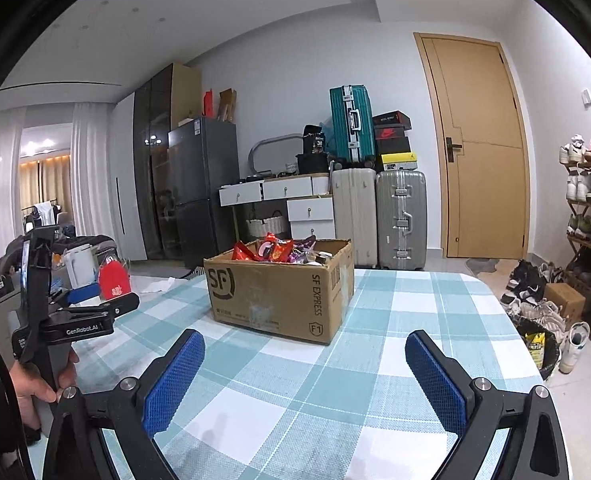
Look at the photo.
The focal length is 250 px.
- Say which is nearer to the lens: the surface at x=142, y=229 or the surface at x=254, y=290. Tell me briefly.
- The surface at x=254, y=290 is in front.
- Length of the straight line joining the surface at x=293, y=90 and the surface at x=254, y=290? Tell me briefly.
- They're about 8.5 ft apart.
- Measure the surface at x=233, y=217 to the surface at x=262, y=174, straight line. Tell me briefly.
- About 1.7 ft, straight-line.
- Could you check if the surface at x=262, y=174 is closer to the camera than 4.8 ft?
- no
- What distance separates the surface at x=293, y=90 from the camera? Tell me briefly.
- Looks like 7.5 ft.
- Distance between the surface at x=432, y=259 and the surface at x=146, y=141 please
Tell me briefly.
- Roughly 12.0 ft.
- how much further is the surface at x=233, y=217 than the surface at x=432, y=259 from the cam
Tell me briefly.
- 1.2 ft farther.
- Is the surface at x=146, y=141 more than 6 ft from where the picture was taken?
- yes
